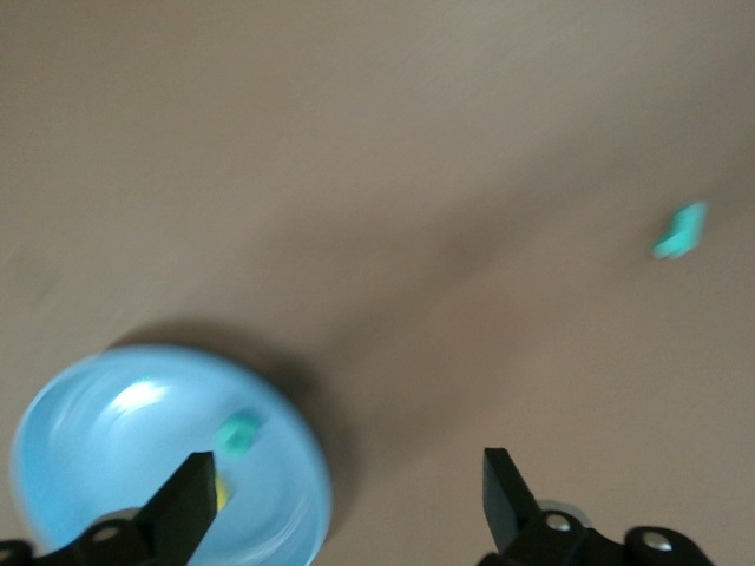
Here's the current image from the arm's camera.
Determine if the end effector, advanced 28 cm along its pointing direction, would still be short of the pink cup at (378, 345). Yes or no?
No pink cup in view, so I can't say.

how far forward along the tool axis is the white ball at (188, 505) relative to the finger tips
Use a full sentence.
The camera can't see the white ball from here.

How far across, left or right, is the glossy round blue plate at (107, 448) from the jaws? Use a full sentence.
The TCP must translate sideways to align with the glossy round blue plate at (107, 448), by 16.9 cm left.

